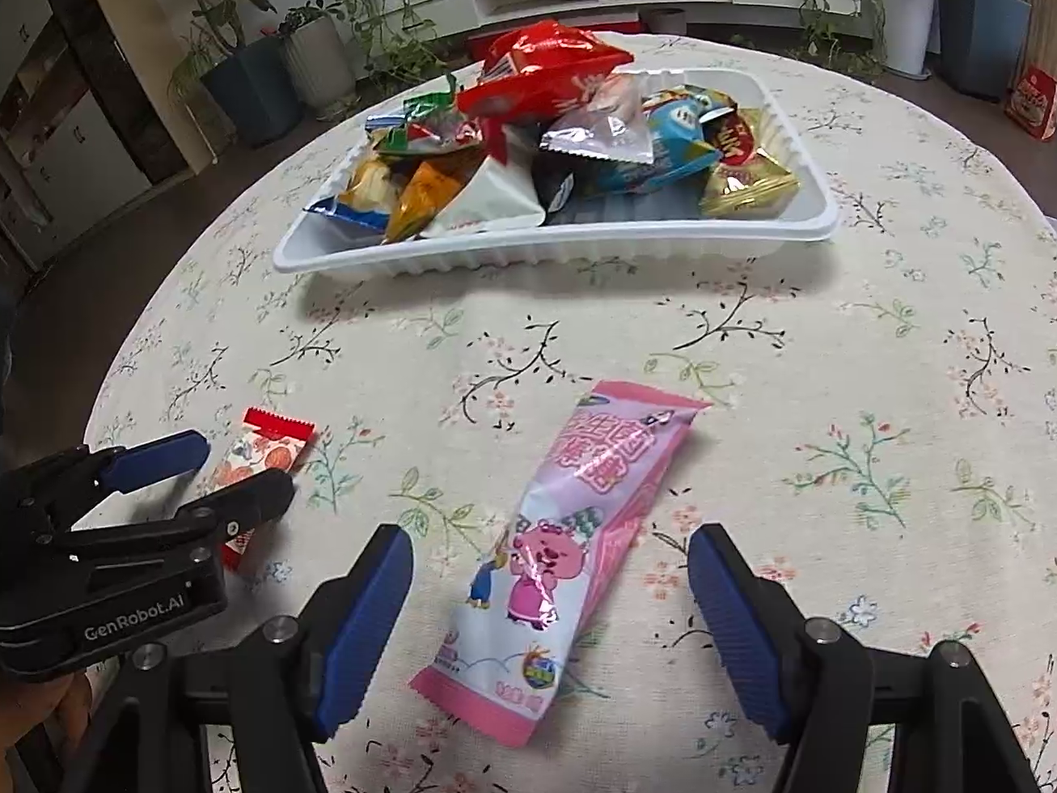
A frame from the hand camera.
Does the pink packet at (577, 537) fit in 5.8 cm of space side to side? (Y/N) Y
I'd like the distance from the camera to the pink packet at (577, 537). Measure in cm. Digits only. 13.0
